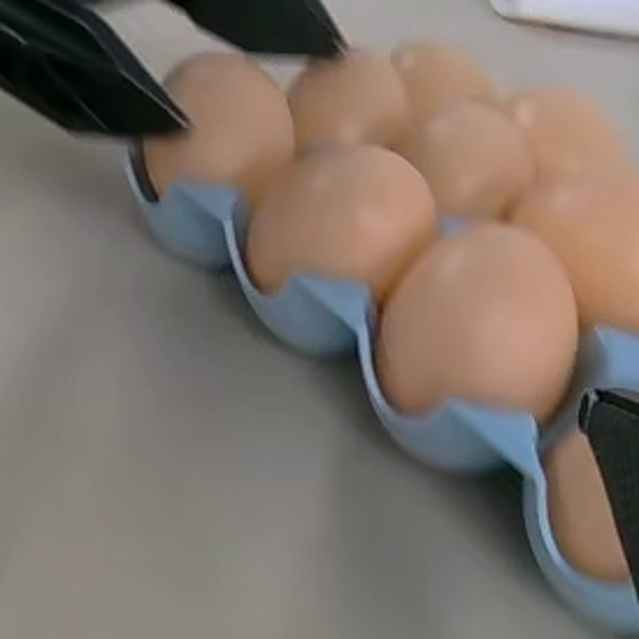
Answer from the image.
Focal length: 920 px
Any idea how wide the egg at 482,314 is? Reply in plain English. Answer: The span of the egg at 482,314 from edge to edge is 4.2 centimeters.
what depth is the egg at 482,314 at
Reply in plain English. Answer: From the viewpoint of this photo, the egg at 482,314 is 18.9 centimeters away.
